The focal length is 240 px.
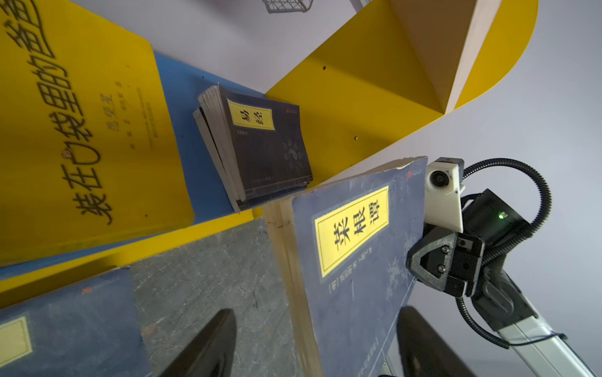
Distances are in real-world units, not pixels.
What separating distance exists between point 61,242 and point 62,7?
137 mm

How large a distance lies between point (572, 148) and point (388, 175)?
0.68 m

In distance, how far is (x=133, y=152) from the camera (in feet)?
0.54

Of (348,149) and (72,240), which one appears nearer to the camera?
(72,240)

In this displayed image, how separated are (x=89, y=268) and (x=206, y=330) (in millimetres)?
285

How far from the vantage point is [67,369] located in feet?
0.76

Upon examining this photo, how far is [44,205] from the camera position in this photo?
122 mm

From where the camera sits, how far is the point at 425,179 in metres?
0.25

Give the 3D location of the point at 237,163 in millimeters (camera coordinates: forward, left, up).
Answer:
(286, 76, 28)

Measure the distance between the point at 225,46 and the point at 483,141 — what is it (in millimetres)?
672

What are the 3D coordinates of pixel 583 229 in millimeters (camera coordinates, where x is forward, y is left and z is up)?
(532, -673, -91)

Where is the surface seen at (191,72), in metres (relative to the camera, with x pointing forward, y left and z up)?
(0.334, 0.151, 0.151)

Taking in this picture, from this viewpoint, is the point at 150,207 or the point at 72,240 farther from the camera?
the point at 150,207

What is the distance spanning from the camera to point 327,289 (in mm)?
117

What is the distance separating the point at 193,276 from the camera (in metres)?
0.37

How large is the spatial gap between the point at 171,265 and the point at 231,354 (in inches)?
12.23

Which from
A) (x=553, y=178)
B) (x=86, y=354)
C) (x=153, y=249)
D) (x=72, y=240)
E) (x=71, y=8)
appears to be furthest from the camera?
(x=553, y=178)

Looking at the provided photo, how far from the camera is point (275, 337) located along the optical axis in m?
0.45

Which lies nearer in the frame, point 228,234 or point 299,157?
point 299,157

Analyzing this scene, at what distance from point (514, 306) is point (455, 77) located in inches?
11.24

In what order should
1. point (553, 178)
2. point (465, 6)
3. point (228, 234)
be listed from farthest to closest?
point (553, 178)
point (228, 234)
point (465, 6)

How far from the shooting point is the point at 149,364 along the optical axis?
284 millimetres

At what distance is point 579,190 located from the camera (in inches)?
20.76
